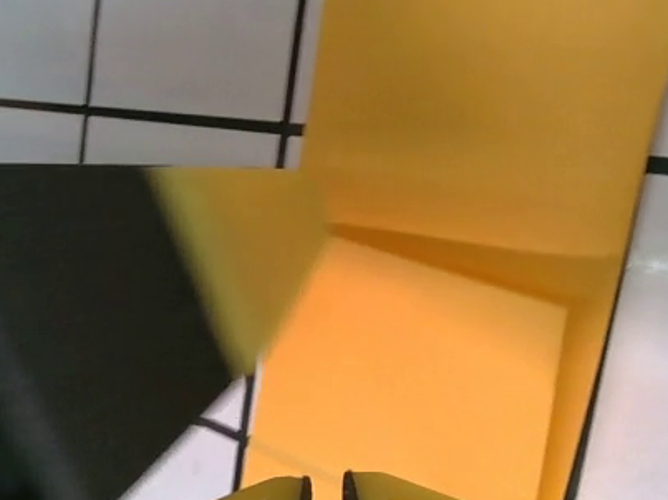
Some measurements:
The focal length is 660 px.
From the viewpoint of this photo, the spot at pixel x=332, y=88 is 0.191 meters away.
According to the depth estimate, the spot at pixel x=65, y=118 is 0.262 meters from the camera.
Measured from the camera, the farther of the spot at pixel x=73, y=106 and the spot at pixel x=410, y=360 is the spot at pixel x=73, y=106.
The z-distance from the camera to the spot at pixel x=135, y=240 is 0.102 meters.
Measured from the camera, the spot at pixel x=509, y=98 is 0.162 meters away.
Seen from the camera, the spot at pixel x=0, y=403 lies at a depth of 0.090 meters.
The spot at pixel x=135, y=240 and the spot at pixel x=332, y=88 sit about 0.105 meters from each other.
